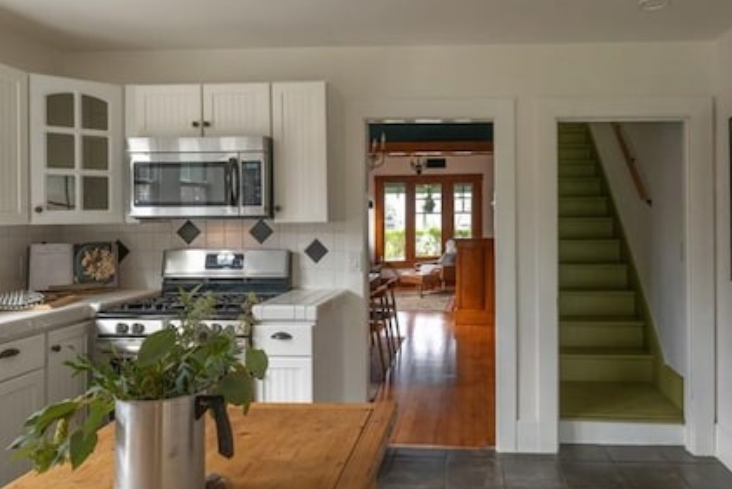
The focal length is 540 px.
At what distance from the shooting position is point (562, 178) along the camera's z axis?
5.33 m

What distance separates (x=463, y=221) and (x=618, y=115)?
27.4ft

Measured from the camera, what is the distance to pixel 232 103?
312 cm

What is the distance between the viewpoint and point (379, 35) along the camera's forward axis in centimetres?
308

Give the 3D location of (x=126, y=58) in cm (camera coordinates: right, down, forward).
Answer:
(-150, -117, 350)

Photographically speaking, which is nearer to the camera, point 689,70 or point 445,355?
point 689,70

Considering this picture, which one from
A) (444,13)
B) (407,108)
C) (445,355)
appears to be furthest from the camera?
(445,355)

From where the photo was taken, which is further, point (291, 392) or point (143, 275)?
point (143, 275)

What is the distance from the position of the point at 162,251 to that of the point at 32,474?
8.46ft

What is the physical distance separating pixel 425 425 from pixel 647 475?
1385 mm

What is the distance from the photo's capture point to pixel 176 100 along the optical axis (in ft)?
10.4

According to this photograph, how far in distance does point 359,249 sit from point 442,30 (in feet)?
4.43

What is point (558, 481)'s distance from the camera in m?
2.83

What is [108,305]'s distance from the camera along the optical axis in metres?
2.88

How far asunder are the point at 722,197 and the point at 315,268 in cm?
241

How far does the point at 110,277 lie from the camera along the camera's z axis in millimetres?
3410

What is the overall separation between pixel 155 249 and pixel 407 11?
6.90 ft

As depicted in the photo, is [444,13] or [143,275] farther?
[143,275]

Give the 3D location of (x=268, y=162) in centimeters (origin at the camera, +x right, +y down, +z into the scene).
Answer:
(-53, -45, 303)

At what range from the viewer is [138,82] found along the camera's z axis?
11.4 feet

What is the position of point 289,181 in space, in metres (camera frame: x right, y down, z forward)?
(-0.42, -0.35, 3.10)

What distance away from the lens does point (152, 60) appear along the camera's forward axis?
3477 millimetres

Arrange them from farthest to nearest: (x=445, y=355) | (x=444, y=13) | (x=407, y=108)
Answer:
1. (x=445, y=355)
2. (x=407, y=108)
3. (x=444, y=13)
